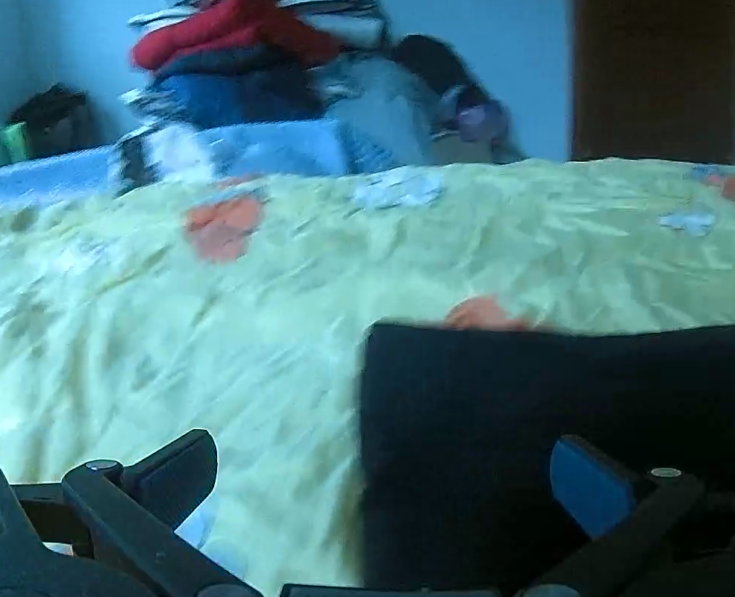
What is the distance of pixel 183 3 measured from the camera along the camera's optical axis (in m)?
1.819

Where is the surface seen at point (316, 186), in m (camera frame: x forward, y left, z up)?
(0.619, 0.059, 0.128)

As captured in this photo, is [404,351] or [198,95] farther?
[198,95]

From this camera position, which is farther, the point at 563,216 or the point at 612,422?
the point at 563,216

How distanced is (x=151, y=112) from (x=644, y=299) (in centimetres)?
166.1

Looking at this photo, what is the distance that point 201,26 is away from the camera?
1.556m

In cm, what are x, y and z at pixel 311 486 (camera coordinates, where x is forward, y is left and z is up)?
(22.9, 2.5, -8.1)

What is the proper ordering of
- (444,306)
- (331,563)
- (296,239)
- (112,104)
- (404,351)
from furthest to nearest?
(112,104)
(296,239)
(444,306)
(404,351)
(331,563)

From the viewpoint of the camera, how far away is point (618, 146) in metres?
2.179

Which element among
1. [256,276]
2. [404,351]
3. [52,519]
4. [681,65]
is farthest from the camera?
[681,65]

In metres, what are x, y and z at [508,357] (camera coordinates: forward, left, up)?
(0.253, -0.066, -0.027)

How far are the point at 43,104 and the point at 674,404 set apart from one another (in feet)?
9.064

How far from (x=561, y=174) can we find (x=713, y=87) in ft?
6.832

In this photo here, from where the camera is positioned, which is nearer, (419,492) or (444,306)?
(419,492)

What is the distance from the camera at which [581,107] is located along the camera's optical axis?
6.990 ft

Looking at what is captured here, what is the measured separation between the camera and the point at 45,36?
221.5 centimetres

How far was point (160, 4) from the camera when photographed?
82.42 inches

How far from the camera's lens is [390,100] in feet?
5.960

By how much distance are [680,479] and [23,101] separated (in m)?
2.977

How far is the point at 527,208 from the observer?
0.498 m

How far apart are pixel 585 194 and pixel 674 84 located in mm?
2036

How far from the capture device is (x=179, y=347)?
0.341 meters

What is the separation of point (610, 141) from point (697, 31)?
2.192 ft
